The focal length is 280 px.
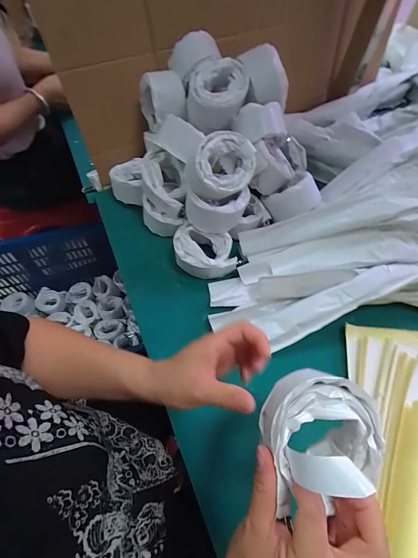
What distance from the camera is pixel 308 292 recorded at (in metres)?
0.42

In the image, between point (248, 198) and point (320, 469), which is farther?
point (248, 198)

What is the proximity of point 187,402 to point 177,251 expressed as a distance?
26.2cm

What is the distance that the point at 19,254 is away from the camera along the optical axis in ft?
3.21

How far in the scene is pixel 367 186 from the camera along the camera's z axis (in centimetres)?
45.6

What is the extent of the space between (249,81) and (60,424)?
1.689ft

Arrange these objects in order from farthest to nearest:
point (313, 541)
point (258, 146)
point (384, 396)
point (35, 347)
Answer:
point (258, 146)
point (384, 396)
point (35, 347)
point (313, 541)

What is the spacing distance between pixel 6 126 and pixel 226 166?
58.7cm

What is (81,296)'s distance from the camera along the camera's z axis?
3.831 feet

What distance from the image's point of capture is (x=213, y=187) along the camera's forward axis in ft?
1.31

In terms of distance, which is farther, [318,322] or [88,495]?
[318,322]

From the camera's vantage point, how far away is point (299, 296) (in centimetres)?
42.4

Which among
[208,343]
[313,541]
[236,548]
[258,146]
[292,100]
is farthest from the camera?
[292,100]

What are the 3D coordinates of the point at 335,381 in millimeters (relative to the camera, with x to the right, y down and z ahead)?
(102, 83, 226)

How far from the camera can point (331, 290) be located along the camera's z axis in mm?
411

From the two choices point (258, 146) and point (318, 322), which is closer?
point (318, 322)

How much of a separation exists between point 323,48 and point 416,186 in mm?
400

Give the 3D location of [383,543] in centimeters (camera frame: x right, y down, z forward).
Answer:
(10.9, 16.5, 17.4)

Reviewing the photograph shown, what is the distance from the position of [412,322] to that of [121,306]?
3.148 feet

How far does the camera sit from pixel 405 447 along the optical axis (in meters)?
0.34

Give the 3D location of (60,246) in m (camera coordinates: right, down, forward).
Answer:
(-0.538, -0.117, 1.012)

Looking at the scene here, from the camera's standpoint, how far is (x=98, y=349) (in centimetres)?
31.1

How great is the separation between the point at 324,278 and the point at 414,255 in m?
0.15
